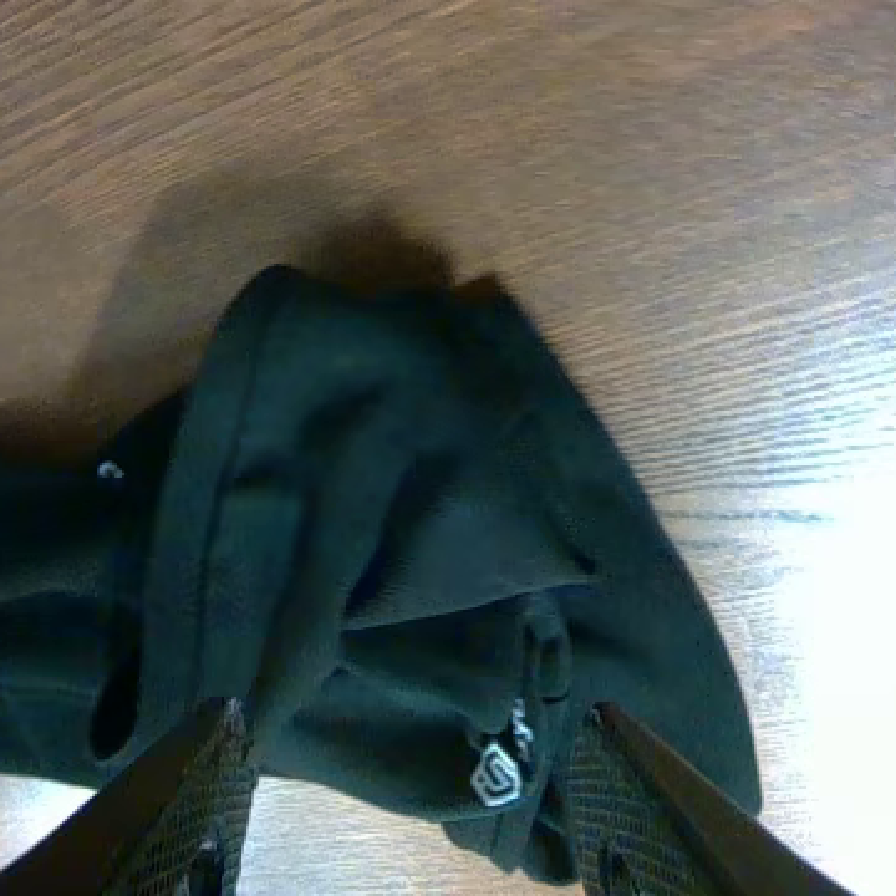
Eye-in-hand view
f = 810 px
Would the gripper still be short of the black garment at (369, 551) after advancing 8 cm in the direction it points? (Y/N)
Y

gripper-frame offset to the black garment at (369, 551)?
Move the gripper 10 mm to the left, 38 mm down and 103 mm forward.

